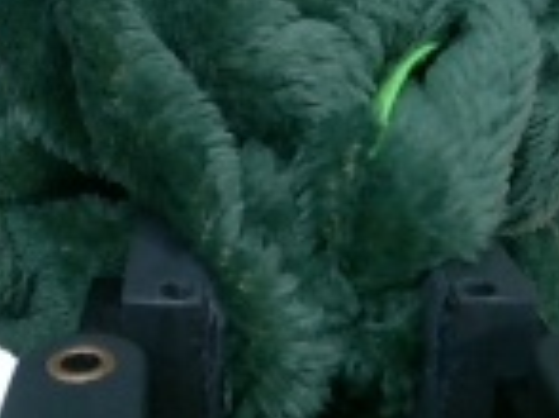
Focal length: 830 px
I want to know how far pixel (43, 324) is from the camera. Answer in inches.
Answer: Close to 4.2 inches.
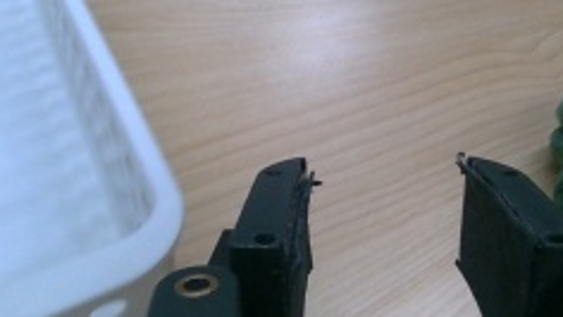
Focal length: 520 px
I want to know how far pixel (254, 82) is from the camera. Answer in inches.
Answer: Close to 10.6 inches.
